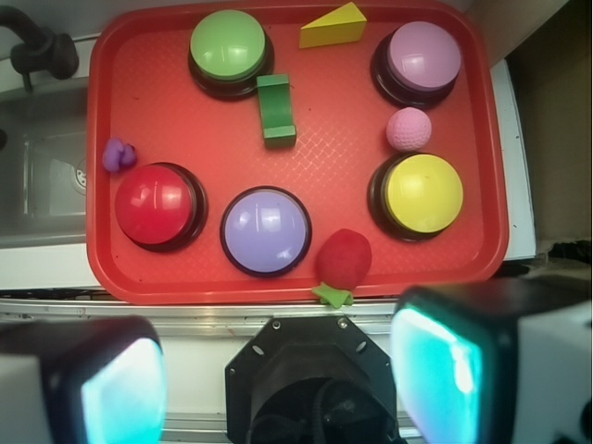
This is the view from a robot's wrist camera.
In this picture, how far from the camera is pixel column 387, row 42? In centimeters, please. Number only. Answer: 28.6
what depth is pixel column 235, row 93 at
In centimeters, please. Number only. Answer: 30.0
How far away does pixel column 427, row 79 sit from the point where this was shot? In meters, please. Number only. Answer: 0.279
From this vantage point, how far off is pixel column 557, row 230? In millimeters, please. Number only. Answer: 294
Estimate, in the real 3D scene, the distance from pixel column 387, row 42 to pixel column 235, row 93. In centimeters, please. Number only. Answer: 15.6
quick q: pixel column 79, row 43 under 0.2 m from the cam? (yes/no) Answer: No
